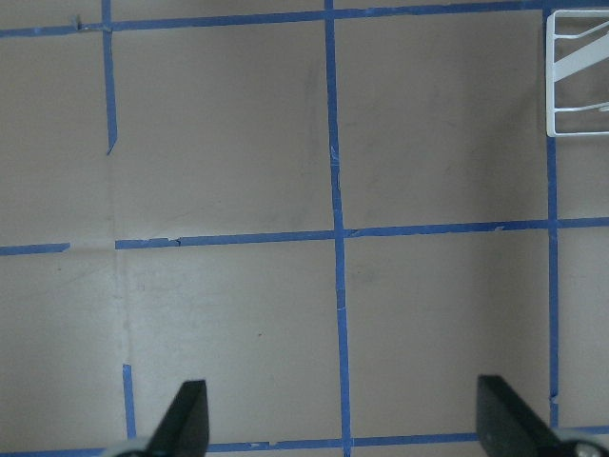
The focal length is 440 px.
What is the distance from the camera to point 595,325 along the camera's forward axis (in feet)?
1.632

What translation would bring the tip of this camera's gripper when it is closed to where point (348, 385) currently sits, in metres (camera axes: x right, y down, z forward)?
(0.036, 0.120, 0.343)

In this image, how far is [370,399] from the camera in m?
0.504

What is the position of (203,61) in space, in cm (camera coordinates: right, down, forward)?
(-11.3, -18.3, 48.4)

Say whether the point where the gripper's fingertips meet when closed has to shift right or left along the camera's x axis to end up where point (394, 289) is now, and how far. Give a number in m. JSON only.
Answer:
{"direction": "right", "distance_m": 0.087}

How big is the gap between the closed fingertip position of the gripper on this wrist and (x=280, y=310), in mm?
343

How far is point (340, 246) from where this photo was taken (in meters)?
0.495

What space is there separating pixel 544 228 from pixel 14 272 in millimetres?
597

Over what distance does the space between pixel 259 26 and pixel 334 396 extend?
420mm

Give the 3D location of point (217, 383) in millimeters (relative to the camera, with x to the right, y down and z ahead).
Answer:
(-101, 176, 504)

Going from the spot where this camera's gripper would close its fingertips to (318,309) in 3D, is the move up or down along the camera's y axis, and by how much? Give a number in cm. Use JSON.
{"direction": "down", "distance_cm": 3.4}

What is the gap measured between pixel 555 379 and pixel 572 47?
370 mm

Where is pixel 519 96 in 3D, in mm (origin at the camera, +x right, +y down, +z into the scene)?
(233, -145, 484)

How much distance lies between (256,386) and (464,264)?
27.2 centimetres

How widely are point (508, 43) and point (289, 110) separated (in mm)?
249

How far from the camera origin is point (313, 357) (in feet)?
1.646

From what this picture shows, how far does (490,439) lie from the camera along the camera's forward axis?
0.134m

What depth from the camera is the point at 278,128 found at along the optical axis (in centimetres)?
48.8

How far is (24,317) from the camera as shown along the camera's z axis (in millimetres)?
501

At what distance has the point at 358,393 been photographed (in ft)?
1.652

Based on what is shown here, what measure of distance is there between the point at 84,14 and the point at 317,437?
539 mm

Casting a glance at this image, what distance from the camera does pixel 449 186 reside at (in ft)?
1.608
